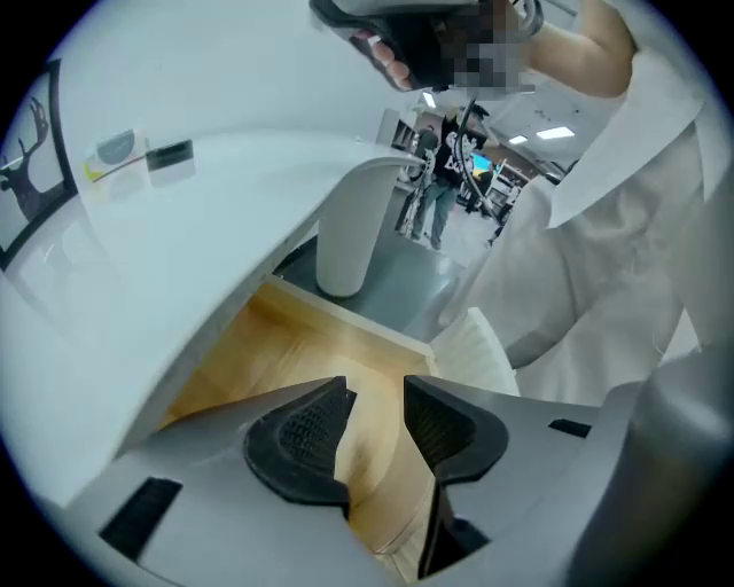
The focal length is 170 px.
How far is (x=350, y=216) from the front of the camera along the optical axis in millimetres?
644

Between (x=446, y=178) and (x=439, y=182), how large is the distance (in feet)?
0.27

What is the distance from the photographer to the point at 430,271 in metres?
1.50

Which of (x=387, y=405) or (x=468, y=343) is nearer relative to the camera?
(x=468, y=343)

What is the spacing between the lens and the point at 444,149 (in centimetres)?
124.4

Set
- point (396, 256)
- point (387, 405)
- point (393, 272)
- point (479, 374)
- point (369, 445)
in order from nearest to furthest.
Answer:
1. point (479, 374)
2. point (369, 445)
3. point (387, 405)
4. point (393, 272)
5. point (396, 256)

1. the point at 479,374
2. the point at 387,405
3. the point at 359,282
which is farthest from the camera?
the point at 359,282

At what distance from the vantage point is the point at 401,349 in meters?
0.19

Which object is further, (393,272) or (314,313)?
(393,272)

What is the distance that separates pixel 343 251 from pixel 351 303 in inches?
13.87

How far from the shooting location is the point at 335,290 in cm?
91.7

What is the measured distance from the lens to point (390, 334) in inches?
7.61

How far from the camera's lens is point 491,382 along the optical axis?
0.12 meters

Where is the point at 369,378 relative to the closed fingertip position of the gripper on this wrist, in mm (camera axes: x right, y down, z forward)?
(-10, 78, 138)

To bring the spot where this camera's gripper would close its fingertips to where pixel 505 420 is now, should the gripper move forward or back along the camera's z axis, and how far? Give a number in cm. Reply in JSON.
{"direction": "back", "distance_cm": 7.5}

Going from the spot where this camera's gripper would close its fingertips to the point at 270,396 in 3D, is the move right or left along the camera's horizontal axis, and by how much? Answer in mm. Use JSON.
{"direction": "left", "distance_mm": 51}

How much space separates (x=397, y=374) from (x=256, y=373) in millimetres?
203

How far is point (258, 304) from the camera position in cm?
23.4

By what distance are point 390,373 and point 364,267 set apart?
0.68 metres

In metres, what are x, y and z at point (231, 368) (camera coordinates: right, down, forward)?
(-0.196, 0.106, 0.193)

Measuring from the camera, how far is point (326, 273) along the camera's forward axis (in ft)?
2.80

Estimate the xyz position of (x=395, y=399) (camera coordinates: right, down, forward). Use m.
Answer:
(0.036, 0.161, 0.236)

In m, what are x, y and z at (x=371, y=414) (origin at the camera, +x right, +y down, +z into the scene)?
(0.000, 0.171, 0.215)

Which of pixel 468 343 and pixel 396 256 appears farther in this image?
pixel 396 256

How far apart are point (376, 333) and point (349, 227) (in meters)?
0.58

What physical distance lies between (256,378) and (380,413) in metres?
0.18

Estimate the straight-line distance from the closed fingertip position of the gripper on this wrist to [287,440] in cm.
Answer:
7.3
